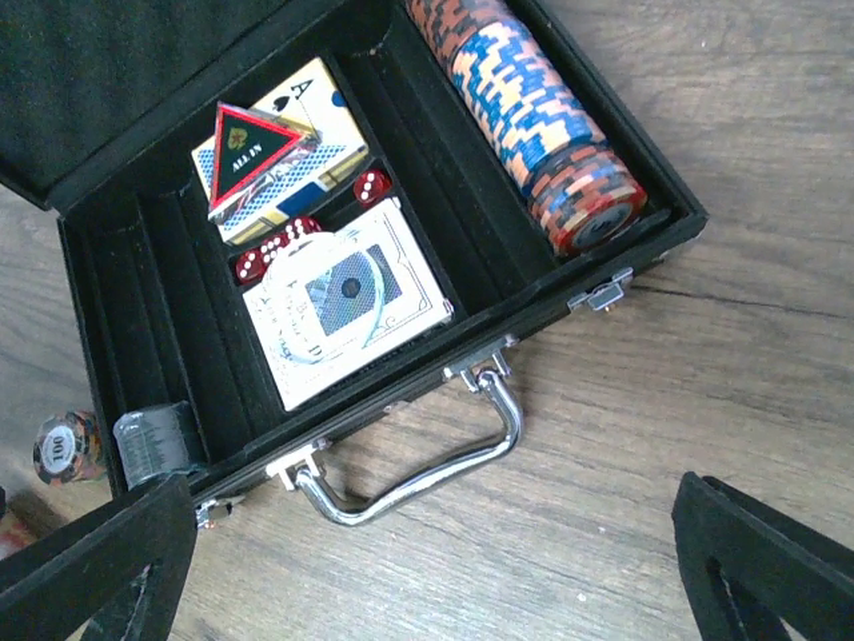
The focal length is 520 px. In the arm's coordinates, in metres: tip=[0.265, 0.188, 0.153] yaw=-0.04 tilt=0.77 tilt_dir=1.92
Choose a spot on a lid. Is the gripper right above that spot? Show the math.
Lid: pixel (87, 66)
Spot straight below the gripper: (544, 482)
Gap right in the picture ≈ -0.207 m
Gap up in the picture ≈ 0.203 m
Picture right, in the arm's axes = (cos(yaw), sin(yaw)) = (cos(-0.04), sin(-0.04)) = (0.999, -0.040)
Picture up, in the arm's axes = (-sin(yaw), cos(yaw)) = (0.040, 0.999)
Move = gap right × picture right + gap up × picture up = -0.207 × (0.999, -0.040) + 0.203 × (0.040, 0.999) = (-0.199, 0.211) m
Goal = tip + move = (0.265, 0.188) + (-0.199, 0.211) = (0.066, 0.399) m
Length of the move = √((-0.199)² + 0.211²) = 0.290 m
Lined up (within 0.02 m)? 0.290 ≥ 0.02, so no
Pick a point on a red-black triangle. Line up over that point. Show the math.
Red-black triangle: pixel (254, 140)
Spot straight below the gripper: (544, 482)
Gap right in the picture ≈ -0.130 m
Gap up in the picture ≈ 0.165 m
Picture right, in the arm's axes = (cos(yaw), sin(yaw)) = (cos(-0.04), sin(-0.04)) = (0.999, -0.040)
Picture up, in the arm's axes = (-sin(yaw), cos(yaw)) = (0.040, 0.999)
Move = gap right × picture right + gap up × picture up = -0.130 × (0.999, -0.040) + 0.165 × (0.040, 0.999) = (-0.123, 0.170) m
Goal = tip + move = (0.265, 0.188) + (-0.123, 0.170) = (0.142, 0.358) m
Length of the move = √((-0.123)² + 0.170²) = 0.210 m
Lined up before the move (within 0.02 m)? 0.210 ≥ 0.02, so no
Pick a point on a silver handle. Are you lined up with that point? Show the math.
Silver handle: pixel (342, 510)
Spot straight below the gripper: (544, 482)
Gap right in the picture ≈ -0.088 m
Gap up in the picture ≈ -0.014 m
Picture right, in the arm's axes = (cos(yaw), sin(yaw)) = (cos(-0.04), sin(-0.04)) = (0.999, -0.040)
Picture up, in the arm's axes = (-sin(yaw), cos(yaw)) = (0.040, 0.999)
Move = gap right × picture right + gap up × picture up = -0.088 × (0.999, -0.040) + (-0.014) × (0.040, 0.999) = (-0.088, -0.010) m
Goal = tip + move = (0.265, 0.188) + (-0.088, -0.010) = (0.177, 0.178) m
Length of the move = √((-0.088)² + (-0.010)²) = 0.089 m
Lined up (within 0.02 m)? 0.089 ≥ 0.02, so no
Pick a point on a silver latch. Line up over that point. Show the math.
Silver latch: pixel (601, 299)
Spot straight below the gripper: (544, 482)
Gap right in the picture ≈ 0.029 m
Gap up in the picture ≈ 0.068 m
Picture right, in the arm's axes = (cos(yaw), sin(yaw)) = (cos(-0.04), sin(-0.04)) = (0.999, -0.040)
Picture up, in the arm's axes = (-sin(yaw), cos(yaw)) = (0.040, 0.999)
Move = gap right × picture right + gap up × picture up = 0.029 × (0.999, -0.040) + 0.068 × (0.040, 0.999) = (0.032, 0.067) m
Goal = tip + move = (0.265, 0.188) + (0.032, 0.067) = (0.297, 0.255) m
Length of the move = √(0.032² + 0.067²) = 0.074 m
Lined up before the move (within 0.02 m)? 0.074 ≥ 0.02, so no
